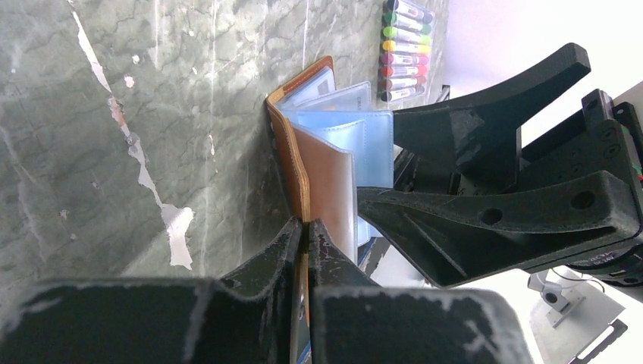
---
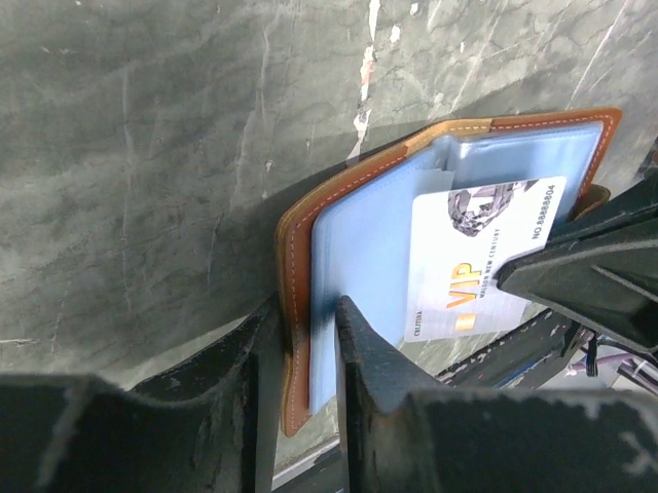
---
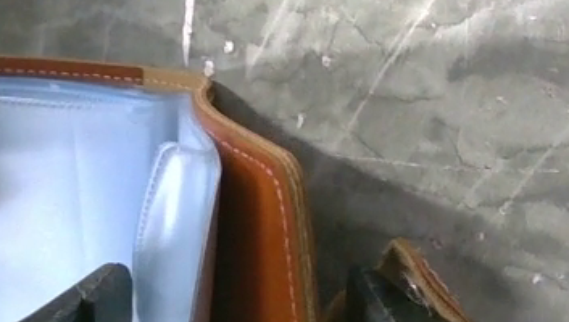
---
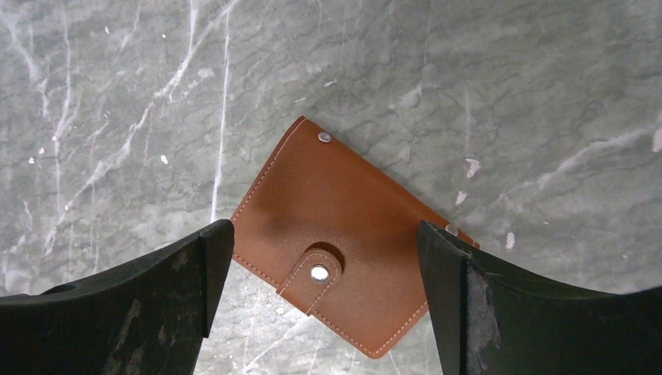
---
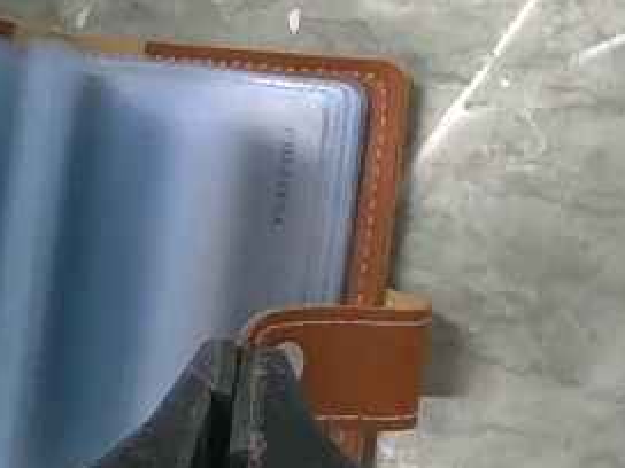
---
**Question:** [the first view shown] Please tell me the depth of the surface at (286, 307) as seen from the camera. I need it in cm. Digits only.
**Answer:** 7.8

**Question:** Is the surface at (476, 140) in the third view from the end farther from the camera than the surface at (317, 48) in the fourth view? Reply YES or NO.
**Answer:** NO

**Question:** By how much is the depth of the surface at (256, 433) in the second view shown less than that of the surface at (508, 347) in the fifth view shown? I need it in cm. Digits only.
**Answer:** 9.3

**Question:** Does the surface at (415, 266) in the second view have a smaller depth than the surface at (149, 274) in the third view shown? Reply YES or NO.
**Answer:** NO

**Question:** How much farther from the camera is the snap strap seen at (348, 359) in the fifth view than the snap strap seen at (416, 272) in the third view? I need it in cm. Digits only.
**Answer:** 3.1

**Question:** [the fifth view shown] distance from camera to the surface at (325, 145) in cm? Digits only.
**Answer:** 18.3

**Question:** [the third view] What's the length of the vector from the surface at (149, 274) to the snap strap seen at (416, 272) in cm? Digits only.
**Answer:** 5.3

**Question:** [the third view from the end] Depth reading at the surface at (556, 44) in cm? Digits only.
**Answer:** 12.0

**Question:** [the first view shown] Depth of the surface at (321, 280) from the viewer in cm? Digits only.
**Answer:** 7.9

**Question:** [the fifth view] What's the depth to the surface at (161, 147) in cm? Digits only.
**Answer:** 18.0

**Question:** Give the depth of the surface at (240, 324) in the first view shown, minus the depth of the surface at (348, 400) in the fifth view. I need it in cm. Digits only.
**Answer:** -12.6

